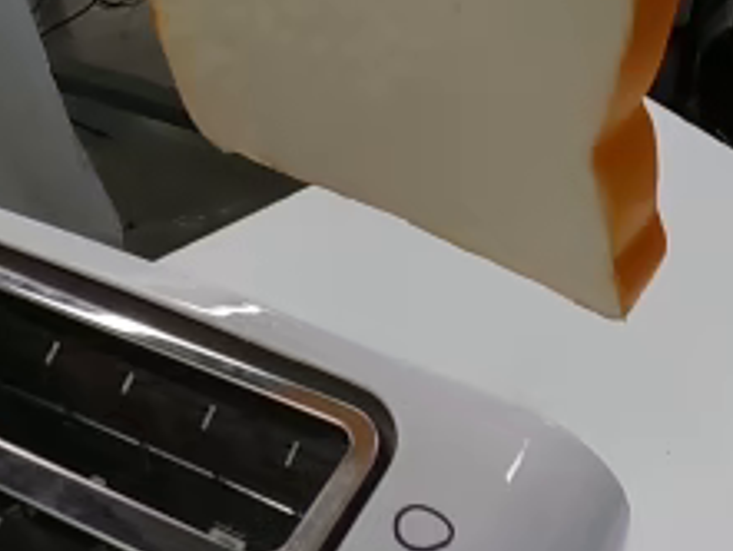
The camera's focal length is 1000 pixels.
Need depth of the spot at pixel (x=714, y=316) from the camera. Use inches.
The depth of the spot at pixel (x=714, y=316) is 21.9 in.
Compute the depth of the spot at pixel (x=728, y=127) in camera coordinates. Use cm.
Looking through the camera, the spot at pixel (x=728, y=127) is about 179.0 cm away.
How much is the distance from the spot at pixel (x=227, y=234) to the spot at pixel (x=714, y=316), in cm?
Measured point to point, the spot at pixel (x=227, y=234) and the spot at pixel (x=714, y=316) are 29.5 cm apart.
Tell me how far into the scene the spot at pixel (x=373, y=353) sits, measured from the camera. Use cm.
In camera coordinates, the spot at pixel (x=373, y=353) has a depth of 24.9 cm.
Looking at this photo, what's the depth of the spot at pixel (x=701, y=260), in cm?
Relative to the camera, the spot at pixel (x=701, y=260) sits at a depth of 58.6 cm.
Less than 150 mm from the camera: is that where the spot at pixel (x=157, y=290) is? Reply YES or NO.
NO
